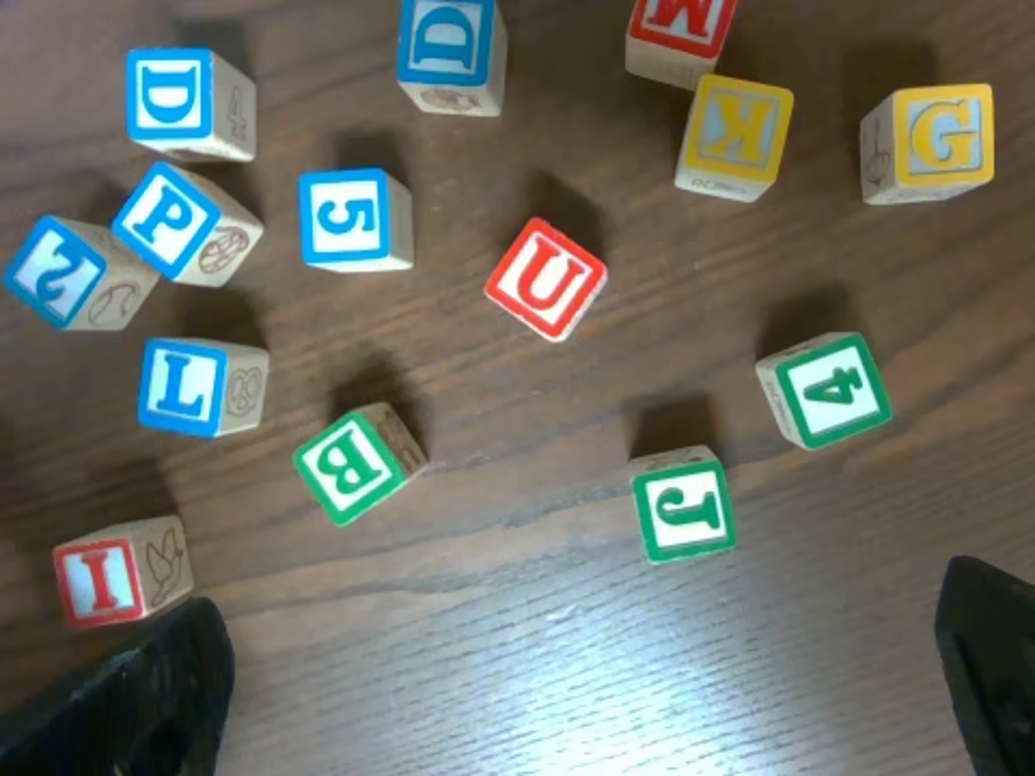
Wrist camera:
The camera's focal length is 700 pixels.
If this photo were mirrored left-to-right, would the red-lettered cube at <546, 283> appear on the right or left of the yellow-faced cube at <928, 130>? Right
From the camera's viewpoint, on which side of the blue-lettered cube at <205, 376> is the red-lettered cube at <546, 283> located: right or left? Right
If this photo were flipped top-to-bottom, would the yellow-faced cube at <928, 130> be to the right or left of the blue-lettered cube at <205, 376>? Right
